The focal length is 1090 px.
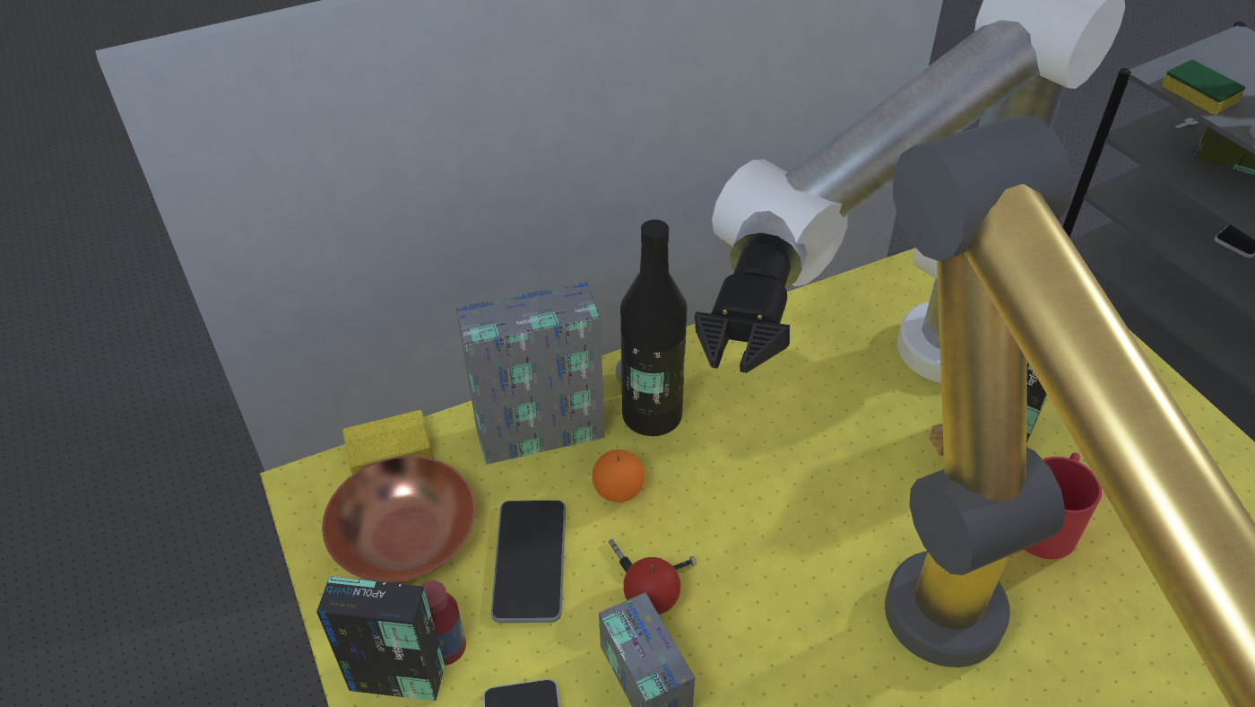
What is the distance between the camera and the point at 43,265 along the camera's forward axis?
2.55 meters

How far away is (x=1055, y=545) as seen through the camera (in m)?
1.20

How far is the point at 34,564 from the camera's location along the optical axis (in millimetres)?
1984

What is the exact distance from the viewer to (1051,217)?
0.84 meters

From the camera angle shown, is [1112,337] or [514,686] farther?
[514,686]

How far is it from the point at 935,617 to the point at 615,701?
1.115 feet

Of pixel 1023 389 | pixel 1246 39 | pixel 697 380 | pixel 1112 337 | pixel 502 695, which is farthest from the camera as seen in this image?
pixel 1246 39

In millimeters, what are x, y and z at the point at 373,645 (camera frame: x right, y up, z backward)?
(-242, -278, -1038)

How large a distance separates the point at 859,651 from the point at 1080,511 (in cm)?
27.9

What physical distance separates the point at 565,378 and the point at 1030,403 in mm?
532

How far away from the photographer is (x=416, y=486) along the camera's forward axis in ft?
4.20

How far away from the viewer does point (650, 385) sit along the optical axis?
50.37 inches

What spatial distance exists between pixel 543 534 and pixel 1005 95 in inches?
26.87

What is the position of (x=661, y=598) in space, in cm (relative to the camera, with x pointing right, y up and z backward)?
(3.5, -25.7, -114.0)

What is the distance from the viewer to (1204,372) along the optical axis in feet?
6.88

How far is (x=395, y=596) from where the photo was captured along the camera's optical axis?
3.326ft
